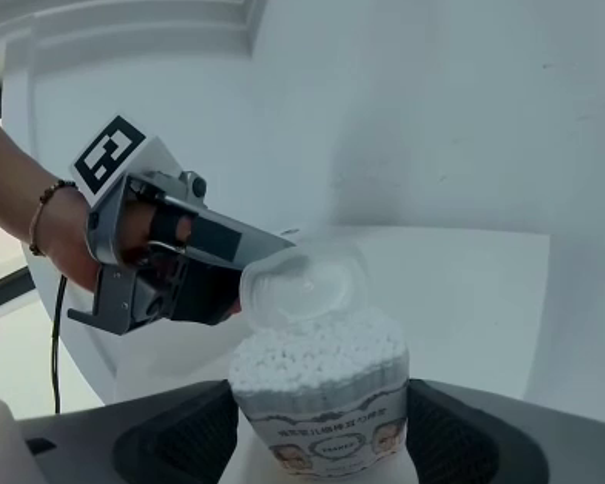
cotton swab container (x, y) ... <317, 395>
